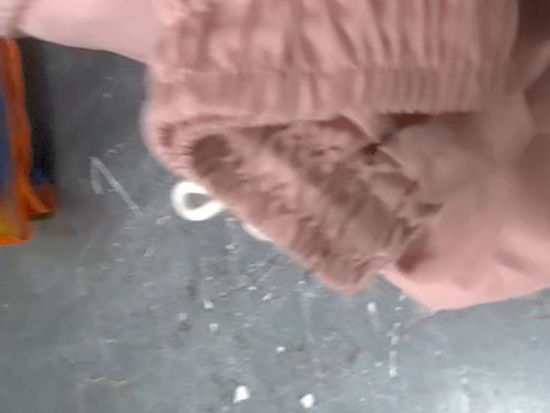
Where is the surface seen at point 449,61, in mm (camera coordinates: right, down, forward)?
(39, -31, 104)

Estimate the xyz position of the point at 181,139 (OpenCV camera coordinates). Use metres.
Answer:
(-0.022, -0.016, 0.132)

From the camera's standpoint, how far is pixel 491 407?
17.2 centimetres

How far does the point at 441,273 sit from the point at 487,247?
18mm

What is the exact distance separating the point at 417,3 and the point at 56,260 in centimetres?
41.0

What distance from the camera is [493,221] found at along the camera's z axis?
0.450ft

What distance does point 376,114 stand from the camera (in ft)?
0.40

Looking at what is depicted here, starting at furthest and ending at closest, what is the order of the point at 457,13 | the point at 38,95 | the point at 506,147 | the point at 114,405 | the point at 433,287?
the point at 38,95, the point at 114,405, the point at 433,287, the point at 506,147, the point at 457,13

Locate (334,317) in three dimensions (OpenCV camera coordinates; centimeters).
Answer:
(2.9, 4.8, 22.8)

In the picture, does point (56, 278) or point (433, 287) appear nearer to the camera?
point (433, 287)

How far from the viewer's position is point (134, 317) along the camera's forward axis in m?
0.37

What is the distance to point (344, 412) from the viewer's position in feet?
0.75

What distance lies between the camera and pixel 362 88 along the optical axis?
0.11 metres

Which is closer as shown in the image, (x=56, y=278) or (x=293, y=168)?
(x=293, y=168)

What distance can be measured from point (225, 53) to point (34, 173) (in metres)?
0.35

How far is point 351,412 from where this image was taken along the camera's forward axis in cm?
22.6

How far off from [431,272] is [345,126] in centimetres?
5.8

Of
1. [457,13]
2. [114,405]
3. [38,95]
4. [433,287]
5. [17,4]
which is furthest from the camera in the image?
[38,95]

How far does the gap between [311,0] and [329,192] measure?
4.6 centimetres

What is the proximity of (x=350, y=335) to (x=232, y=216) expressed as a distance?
0.09 meters

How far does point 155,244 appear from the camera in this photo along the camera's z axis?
0.34 m

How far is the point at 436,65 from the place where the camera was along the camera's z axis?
0.345 ft

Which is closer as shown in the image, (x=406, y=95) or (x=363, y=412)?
(x=406, y=95)
